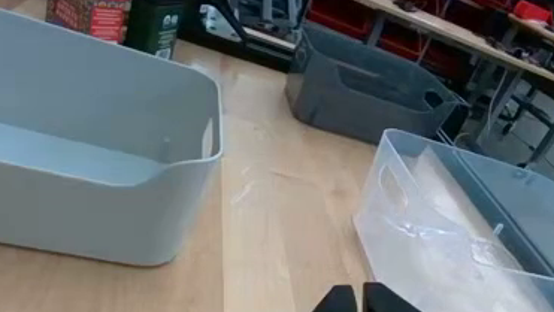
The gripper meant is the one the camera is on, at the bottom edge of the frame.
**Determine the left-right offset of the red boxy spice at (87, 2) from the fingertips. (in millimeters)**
left: 205 mm

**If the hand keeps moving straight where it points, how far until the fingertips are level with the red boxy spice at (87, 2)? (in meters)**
0.369 m

